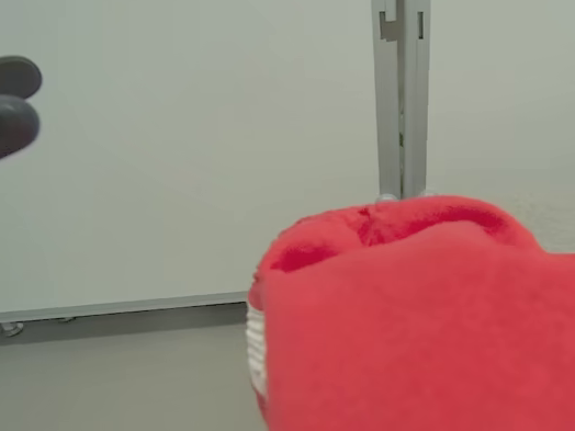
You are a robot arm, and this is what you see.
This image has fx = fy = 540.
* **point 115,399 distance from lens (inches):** 32.9
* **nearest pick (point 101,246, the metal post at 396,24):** metal post at 396,24
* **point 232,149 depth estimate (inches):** 32.2
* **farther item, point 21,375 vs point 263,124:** point 21,375
